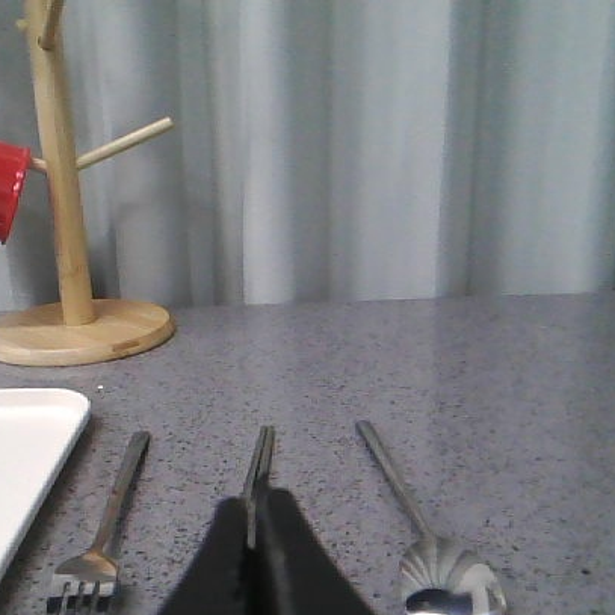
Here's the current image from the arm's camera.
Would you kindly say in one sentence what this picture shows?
The picture shows metal cutlery on a speckled grey surface, with a white tray and a wooden peg stand on the left and pale drapery behind.

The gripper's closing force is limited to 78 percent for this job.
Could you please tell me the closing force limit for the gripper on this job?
The gripper's closing force is limited to 78 percent.

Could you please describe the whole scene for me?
A fork, a spoon and a slim utensil between them lie on a speckled grey surface, with part of a white tray at the left edge. Behind the tray stands a wooden rack with a round base and peg-like arms, and something red is partly visible beside it. Pale curtain-like folds fill the background, and a blurry dark shape, probably the gripper, is at the bottom.

